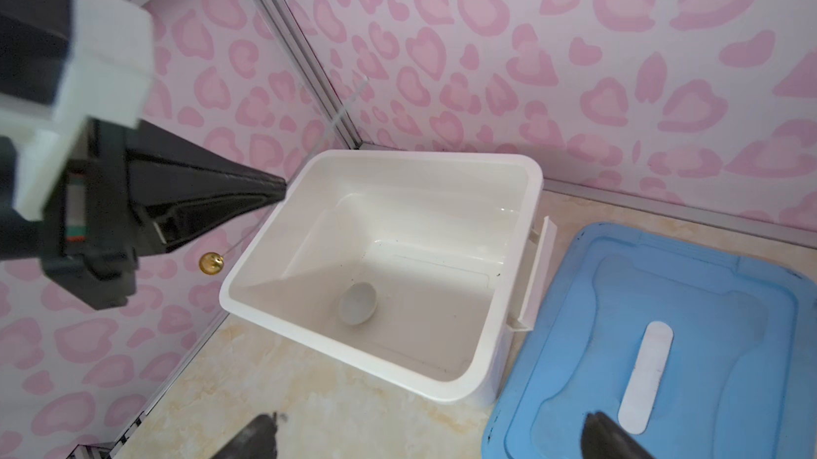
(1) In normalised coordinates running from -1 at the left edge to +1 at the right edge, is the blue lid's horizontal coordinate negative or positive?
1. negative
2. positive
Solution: 2
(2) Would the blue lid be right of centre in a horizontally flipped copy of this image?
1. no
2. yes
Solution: 1
